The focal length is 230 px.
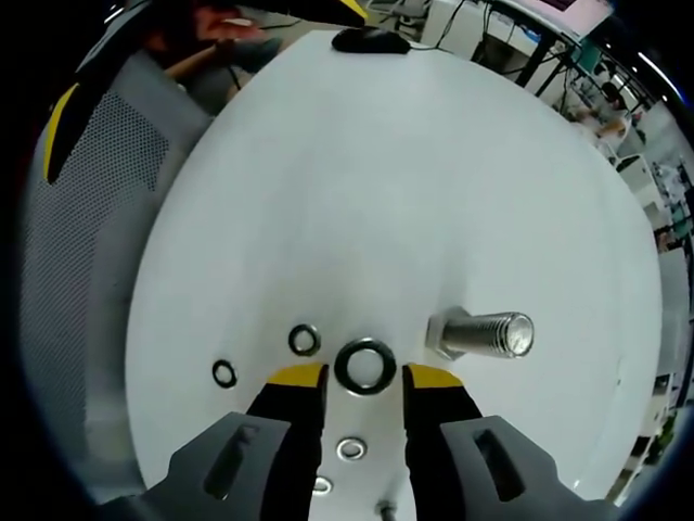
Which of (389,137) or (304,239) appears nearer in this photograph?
(304,239)

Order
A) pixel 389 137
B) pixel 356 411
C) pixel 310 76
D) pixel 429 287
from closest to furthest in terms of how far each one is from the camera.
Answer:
pixel 356 411 → pixel 429 287 → pixel 389 137 → pixel 310 76

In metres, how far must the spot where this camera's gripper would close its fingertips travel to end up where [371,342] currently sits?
0.018

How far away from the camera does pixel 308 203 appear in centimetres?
14.7

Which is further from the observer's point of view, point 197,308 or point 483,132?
point 483,132

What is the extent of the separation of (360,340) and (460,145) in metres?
0.182

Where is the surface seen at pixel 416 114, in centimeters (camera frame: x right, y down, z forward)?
(5.8, -14.2, 17.8)

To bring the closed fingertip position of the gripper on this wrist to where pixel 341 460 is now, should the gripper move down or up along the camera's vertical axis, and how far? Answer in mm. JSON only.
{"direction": "down", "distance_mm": 62}

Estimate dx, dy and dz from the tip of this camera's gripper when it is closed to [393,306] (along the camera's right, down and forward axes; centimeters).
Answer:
(1.9, -3.7, 0.9)

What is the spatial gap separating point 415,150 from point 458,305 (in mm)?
123

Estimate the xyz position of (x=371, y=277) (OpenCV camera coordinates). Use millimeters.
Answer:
(10, 7, 137)

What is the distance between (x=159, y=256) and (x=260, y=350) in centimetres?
11.1

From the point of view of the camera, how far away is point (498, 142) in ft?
0.592

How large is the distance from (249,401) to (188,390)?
0.050 metres

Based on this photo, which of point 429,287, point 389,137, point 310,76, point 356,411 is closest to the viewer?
point 356,411

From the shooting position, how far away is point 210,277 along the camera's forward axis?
13.0cm

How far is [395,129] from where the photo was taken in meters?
0.170

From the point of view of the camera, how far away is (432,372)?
3.55 inches

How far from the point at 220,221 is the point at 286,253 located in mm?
57

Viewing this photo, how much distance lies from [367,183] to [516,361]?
0.564ft

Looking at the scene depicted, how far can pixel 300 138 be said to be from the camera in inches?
6.34

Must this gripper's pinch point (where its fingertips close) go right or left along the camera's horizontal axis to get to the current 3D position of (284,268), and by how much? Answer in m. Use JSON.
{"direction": "left", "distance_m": 0.047}

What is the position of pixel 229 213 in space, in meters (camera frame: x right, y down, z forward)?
(-0.088, -0.037, 0.142)

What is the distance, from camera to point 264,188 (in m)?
0.148

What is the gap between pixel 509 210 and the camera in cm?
15.9

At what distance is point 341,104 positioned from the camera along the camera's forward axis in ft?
0.573
